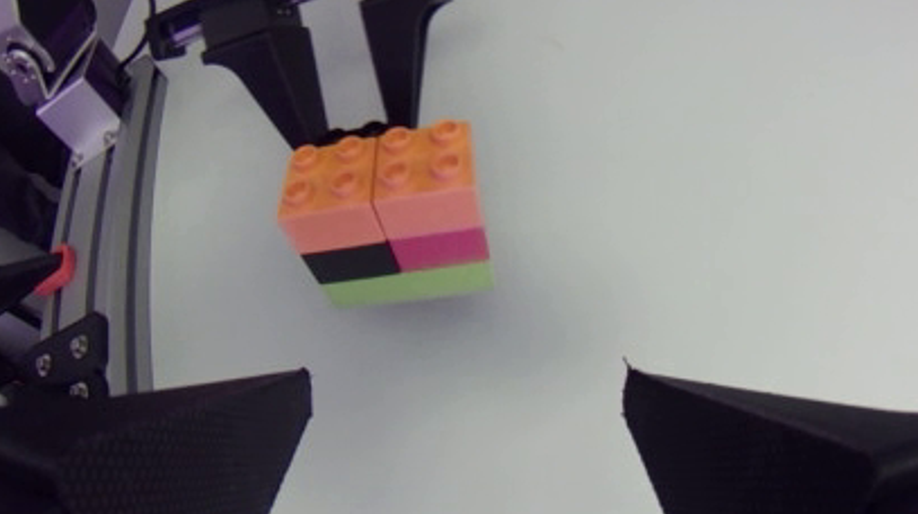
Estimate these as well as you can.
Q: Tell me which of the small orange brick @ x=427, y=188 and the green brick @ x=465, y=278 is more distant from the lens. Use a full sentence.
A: Of the pair the small orange brick @ x=427, y=188 and the green brick @ x=465, y=278, the one farther out is the green brick.
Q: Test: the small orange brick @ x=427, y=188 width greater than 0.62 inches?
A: Yep
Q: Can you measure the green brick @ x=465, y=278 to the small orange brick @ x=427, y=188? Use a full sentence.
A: Going straight from the green brick @ x=465, y=278 to the small orange brick @ x=427, y=188 covers 1.6 inches.
